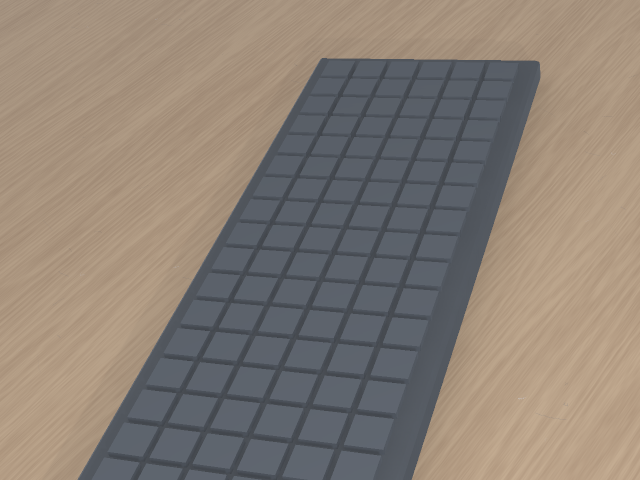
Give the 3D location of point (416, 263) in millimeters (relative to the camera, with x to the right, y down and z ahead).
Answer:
(44, 11, 543)

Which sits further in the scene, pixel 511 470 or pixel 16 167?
pixel 16 167

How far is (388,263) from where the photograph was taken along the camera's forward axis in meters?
0.55

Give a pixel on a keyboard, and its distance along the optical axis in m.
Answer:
[332, 283], 0.542 m

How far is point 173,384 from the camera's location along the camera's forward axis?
0.51 meters

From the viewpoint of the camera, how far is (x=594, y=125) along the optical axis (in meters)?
0.63

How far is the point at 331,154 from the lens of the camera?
623mm

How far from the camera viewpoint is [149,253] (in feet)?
2.01

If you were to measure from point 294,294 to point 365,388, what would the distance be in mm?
71

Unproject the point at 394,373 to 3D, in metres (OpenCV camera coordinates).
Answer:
(0.030, 0.055, 0.491)

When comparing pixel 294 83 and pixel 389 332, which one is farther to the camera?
pixel 294 83

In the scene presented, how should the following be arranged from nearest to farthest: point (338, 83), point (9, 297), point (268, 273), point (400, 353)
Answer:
point (400, 353)
point (268, 273)
point (9, 297)
point (338, 83)

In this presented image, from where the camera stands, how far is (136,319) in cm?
57.3

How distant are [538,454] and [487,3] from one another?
371 millimetres

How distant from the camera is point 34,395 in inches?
21.38

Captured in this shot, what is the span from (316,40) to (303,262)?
9.49 inches

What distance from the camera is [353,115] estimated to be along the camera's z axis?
65.1cm

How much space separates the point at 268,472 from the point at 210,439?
32 millimetres
